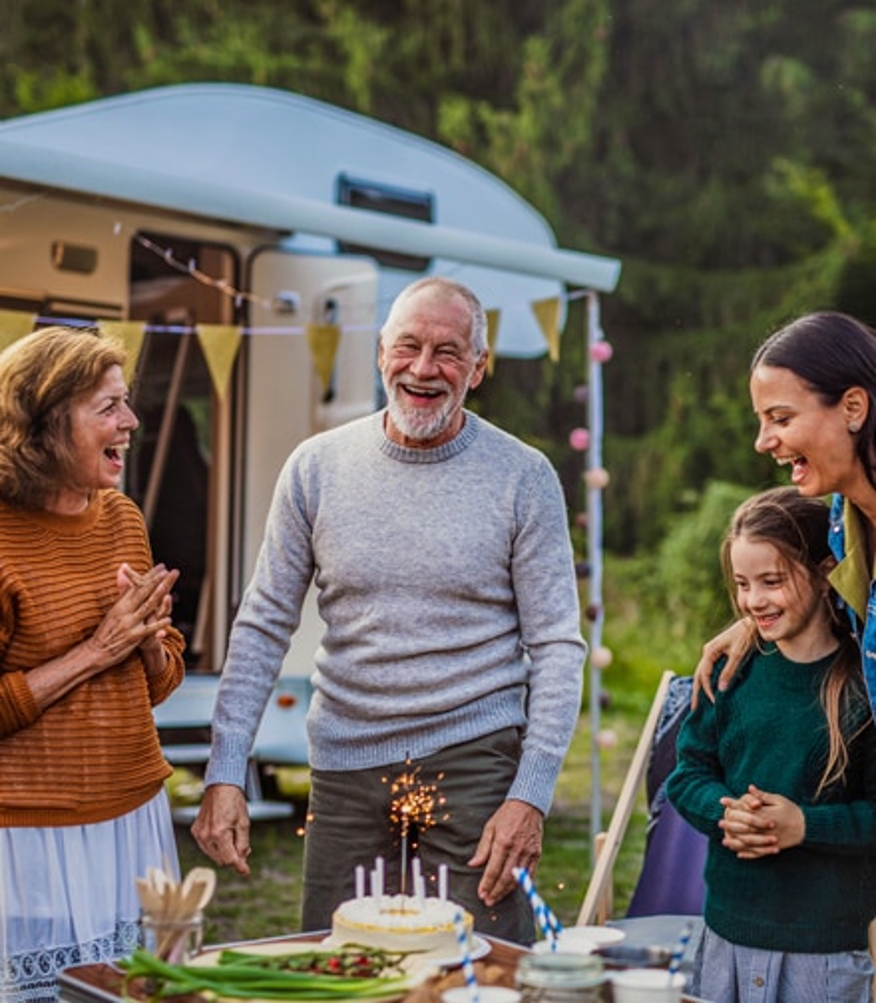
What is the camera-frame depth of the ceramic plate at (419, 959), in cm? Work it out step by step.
Opposite edges: (322, 949), (491, 946)
Actual size across the view ~ 23.8 cm
Size in the image = sqrt((491 - 322)**2 + (949 - 946)**2) = 169 px
Focal length ~ 1680 px
Depth = focal length * actual size / size in the image = 1680 * 23.8 / 169 = 236.6 cm
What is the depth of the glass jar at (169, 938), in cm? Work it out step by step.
Opposite edges: (141, 938), (202, 938)
Actual size across the view ~ 8.0 cm
Size in the image = 202 - 141 = 61 px
Depth = focal length * actual size / size in the image = 1680 * 8.0 / 61 = 220.3 cm
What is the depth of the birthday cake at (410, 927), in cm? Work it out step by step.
Opposite edges: (332, 923), (472, 923)
Actual size across the view ~ 20.1 cm
Size in the image = 472 - 332 = 140 px
Depth = focal length * actual size / size in the image = 1680 * 20.1 / 140 = 241.2 cm
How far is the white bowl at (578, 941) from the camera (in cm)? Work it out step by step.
Opposite edges: (539, 941), (622, 940)
Actual size across the view ~ 11.6 cm
Size in the image = sqrt((622 - 539)**2 + (941 - 940)**2) = 83 px
Depth = focal length * actual size / size in the image = 1680 * 11.6 / 83 = 234.8 cm
